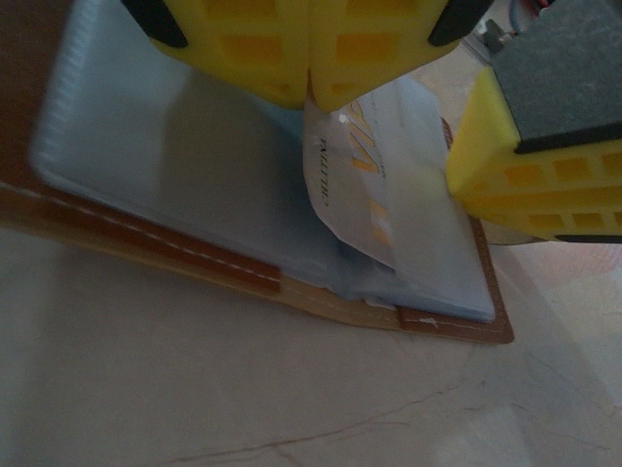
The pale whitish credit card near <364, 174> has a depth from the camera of 0.100m.
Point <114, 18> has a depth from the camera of 0.075m.
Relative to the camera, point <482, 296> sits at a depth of 0.125m.
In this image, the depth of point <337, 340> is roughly 0.089m.
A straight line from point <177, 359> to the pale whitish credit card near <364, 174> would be 0.062m long.
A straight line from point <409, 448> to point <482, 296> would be 0.057m long.
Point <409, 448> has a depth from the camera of 0.089m.
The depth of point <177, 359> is 0.066m.
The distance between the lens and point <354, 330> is 0.094m.
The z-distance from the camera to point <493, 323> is 0.130m.
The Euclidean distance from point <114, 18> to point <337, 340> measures 0.082m.
